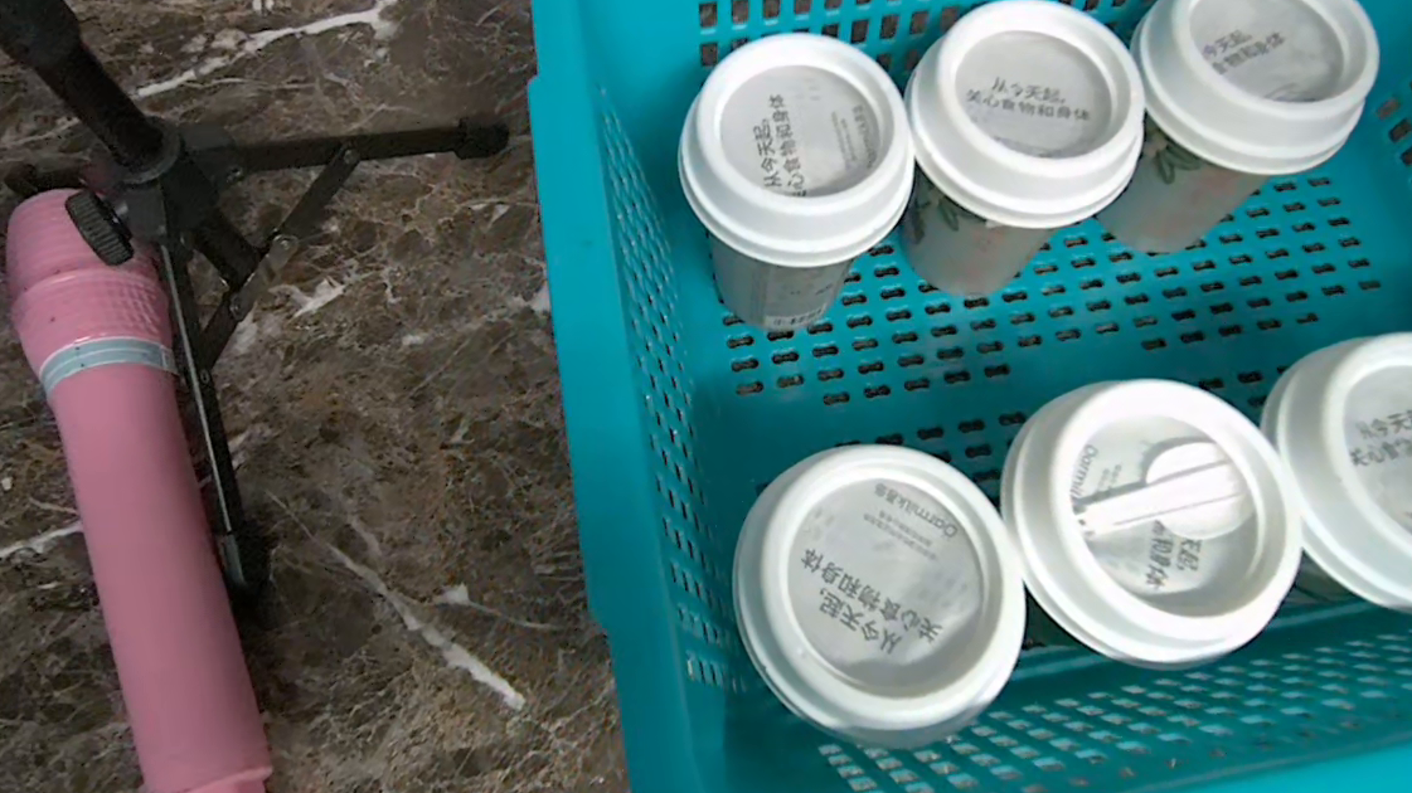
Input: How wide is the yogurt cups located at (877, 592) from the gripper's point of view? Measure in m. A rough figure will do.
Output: The yogurt cups located at (877, 592) is approximately 0.07 metres in width.
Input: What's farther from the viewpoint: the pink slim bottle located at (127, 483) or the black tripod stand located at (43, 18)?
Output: Of the pink slim bottle located at (127, 483) and the black tripod stand located at (43, 18), the one sitting further away is the pink slim bottle.
